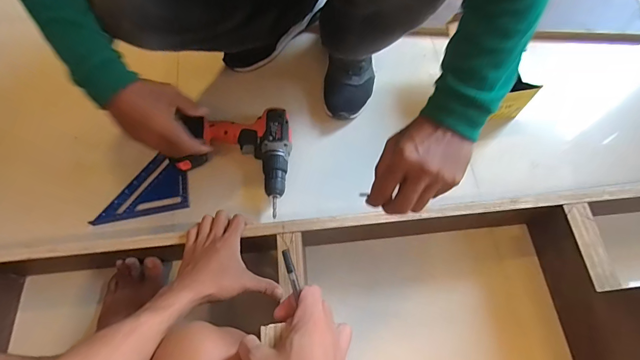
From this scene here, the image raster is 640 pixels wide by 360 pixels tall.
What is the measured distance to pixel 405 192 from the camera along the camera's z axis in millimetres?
397

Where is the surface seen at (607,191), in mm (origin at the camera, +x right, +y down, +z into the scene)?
(471, 19, 587)

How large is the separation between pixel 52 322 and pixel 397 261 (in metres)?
0.612

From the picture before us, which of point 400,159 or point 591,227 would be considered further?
point 591,227

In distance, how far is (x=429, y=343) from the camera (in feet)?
2.040

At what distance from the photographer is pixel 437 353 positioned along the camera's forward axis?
615mm

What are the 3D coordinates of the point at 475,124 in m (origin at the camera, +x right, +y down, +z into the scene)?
(0.174, -0.062, 0.401)

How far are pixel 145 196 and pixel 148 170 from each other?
55 millimetres

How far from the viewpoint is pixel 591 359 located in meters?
0.541

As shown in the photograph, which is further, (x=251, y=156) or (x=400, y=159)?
(x=251, y=156)

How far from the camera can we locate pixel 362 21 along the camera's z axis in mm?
555

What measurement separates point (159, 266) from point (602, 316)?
2.272 feet

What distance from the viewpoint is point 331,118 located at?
0.759m

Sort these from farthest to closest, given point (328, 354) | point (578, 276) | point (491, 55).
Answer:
point (578, 276) > point (491, 55) > point (328, 354)

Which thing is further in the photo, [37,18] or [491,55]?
[37,18]

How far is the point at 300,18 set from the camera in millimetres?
768

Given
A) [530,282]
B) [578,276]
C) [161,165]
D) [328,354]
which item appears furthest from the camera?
[161,165]

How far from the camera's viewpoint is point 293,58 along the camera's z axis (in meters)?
0.827

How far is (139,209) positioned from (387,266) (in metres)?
0.481

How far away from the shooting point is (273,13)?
2.218ft

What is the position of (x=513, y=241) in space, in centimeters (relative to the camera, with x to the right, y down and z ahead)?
(36.3, 11.6, 67.3)

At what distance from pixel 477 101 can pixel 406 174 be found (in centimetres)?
11.0

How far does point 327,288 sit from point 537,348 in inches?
14.29
